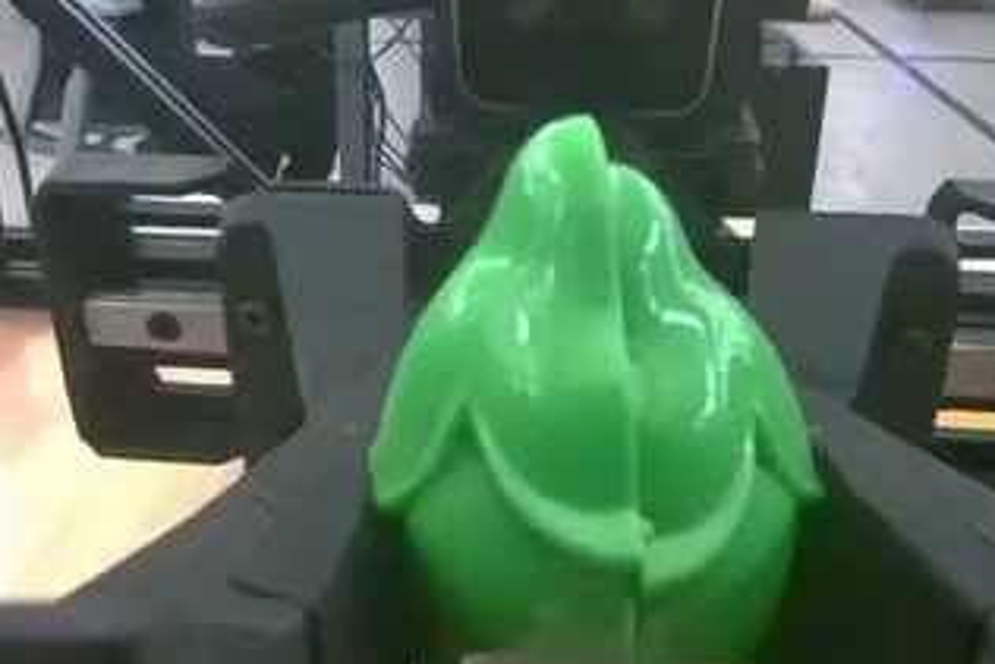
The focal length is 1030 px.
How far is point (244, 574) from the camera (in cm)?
6.3
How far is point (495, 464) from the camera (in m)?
0.07
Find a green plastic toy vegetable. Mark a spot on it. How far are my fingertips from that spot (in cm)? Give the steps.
Where the fingertips would meet: at (573, 427), depth ≈ 10.9 cm
Green plastic toy vegetable: at (593, 464), depth ≈ 7.0 cm
Ahead = object depth - fingertip depth = 7.0 - 10.9 = -3.9 cm
Right of the fingertips ≈ -0.2 cm
Down from the fingertips ≈ -0.4 cm
Total distance = sqrt(ahead^2 + right^2 + down^2) = sqrt((-3.9)^2 + (-0.2)^2 + (-0.4)^2) = 3.9 cm
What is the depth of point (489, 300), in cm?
7.6
